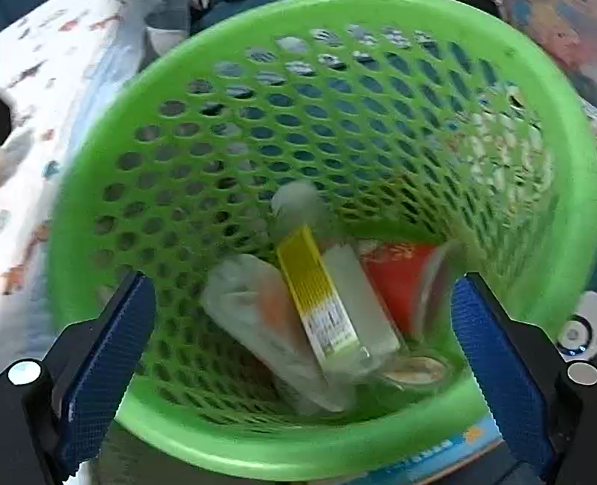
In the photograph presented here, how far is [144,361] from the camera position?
0.699ft

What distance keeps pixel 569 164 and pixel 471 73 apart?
101mm

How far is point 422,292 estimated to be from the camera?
32.4 centimetres

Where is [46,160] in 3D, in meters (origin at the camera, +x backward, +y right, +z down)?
(-0.273, -0.169, -0.048)

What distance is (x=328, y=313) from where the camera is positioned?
11.56 inches

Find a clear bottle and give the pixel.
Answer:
[328,310]

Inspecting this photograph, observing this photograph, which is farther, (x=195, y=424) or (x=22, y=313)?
(x=22, y=313)

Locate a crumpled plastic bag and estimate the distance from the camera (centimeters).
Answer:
(254, 310), 30.0 centimeters

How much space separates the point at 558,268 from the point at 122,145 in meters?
0.241

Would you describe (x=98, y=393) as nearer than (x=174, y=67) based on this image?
Yes

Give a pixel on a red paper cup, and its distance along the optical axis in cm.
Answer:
(404, 281), 33.1 cm

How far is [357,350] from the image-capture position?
27.6 centimetres

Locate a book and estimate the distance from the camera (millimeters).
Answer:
(412, 475), 316 millimeters

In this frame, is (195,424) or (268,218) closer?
(195,424)

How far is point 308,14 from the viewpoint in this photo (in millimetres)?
267

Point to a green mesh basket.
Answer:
[374, 0]

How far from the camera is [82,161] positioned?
243mm

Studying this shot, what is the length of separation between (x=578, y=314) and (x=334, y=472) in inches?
14.23

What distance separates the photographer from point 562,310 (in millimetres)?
137

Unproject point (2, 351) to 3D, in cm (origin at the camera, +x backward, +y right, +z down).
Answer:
(-19.7, -14.9, 6.3)

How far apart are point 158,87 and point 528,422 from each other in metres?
0.270

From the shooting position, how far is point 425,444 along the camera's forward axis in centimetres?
13.1
